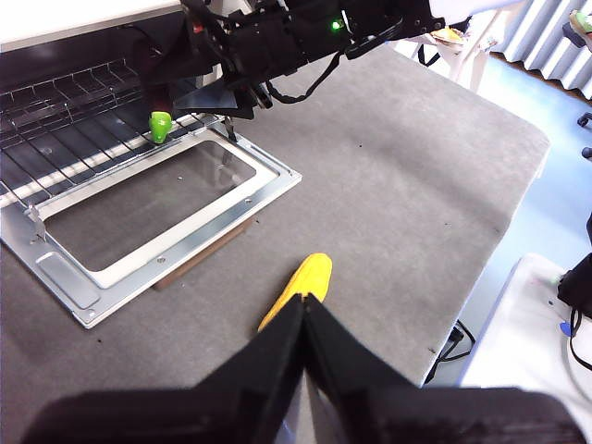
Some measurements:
(1) Range to the point at (381, 212)? No need to be exact.
Solution: Approx. 582 millimeters
(2) Range to the point at (418, 351)? No need to be exact.
Solution: Approx. 451 millimeters
(3) Range to the point at (477, 48)? No need to be exact.
Solution: Approx. 1879 millimeters
(4) Range to the point at (511, 143)? No need to be exact.
Solution: Approx. 785 millimeters
(5) Range to the point at (444, 202)? No need to be exact.
Solution: Approx. 629 millimeters
(6) Range to the point at (60, 150)? No need to be exact.
Solution: Approx. 498 millimeters
